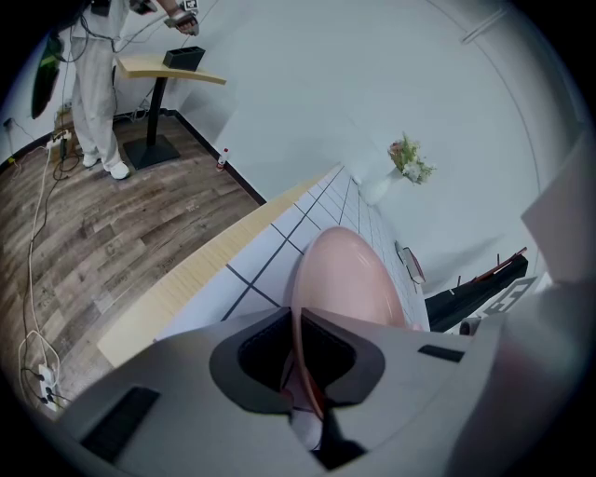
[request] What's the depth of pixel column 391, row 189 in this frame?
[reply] Pixel column 391, row 189 lies at roughly 0.759 meters from the camera.
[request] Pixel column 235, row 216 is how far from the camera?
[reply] From where the picture was taken, pixel column 235, row 216 is about 1.003 meters away.
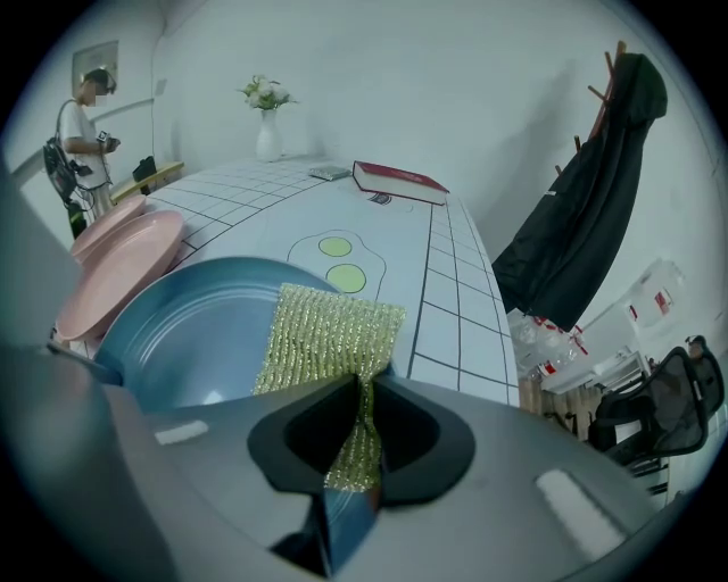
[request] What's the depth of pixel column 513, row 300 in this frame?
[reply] Pixel column 513, row 300 lies at roughly 0.465 meters from the camera.
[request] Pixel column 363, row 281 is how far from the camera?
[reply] From where the picture was taken, pixel column 363, row 281 is about 0.198 meters away.
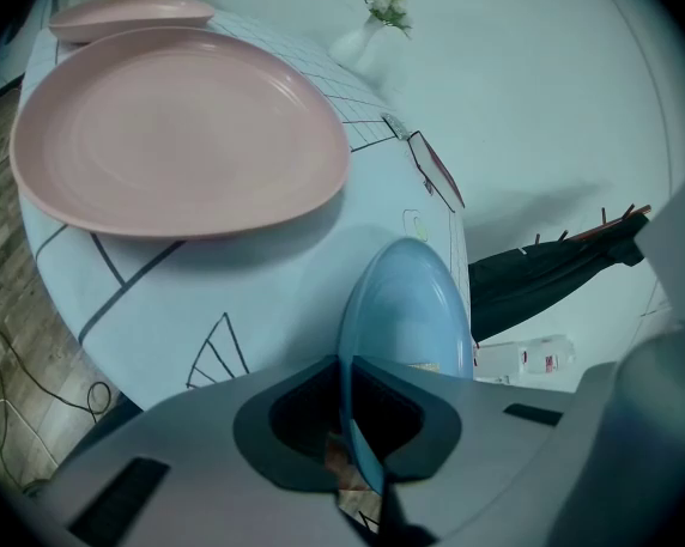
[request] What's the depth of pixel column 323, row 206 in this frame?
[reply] Pixel column 323, row 206 lies at roughly 0.148 meters from the camera.
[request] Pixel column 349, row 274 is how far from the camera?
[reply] From where the picture was taken, pixel column 349, row 274 is about 0.146 meters away.
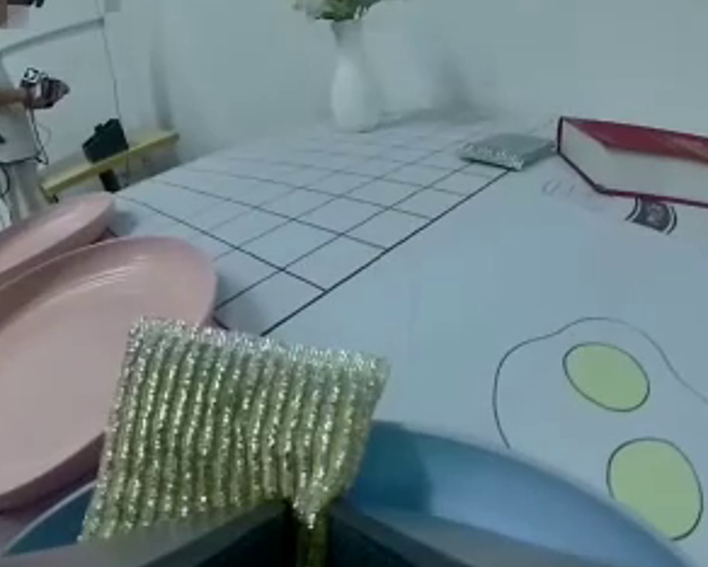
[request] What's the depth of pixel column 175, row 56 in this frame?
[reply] Pixel column 175, row 56 lies at roughly 1.445 meters from the camera.
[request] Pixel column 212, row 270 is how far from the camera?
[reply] From where the picture was taken, pixel column 212, row 270 is about 0.217 meters away.
